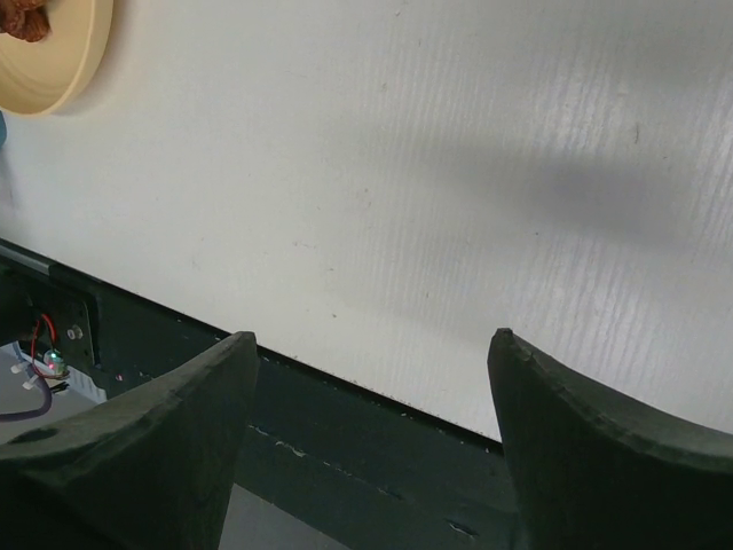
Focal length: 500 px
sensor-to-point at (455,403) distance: 0.276 metres
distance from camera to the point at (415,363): 0.282 metres
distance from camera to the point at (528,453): 0.112 metres
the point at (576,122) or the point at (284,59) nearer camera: the point at (576,122)
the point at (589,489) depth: 0.081 metres
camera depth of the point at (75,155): 0.381 metres
